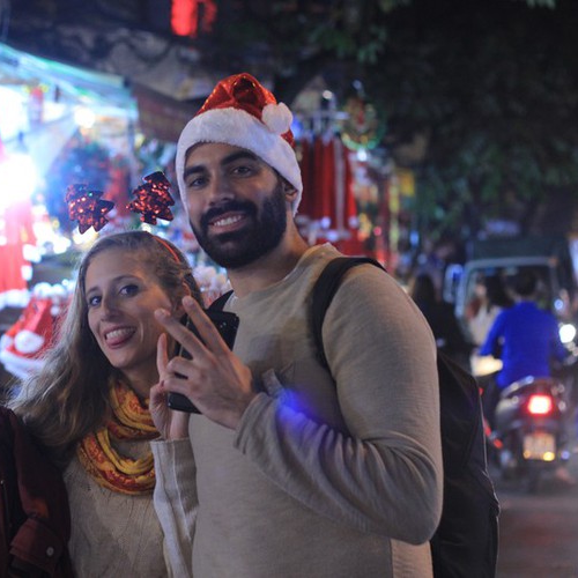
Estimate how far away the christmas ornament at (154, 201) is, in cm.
399.4
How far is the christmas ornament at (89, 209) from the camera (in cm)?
417.6
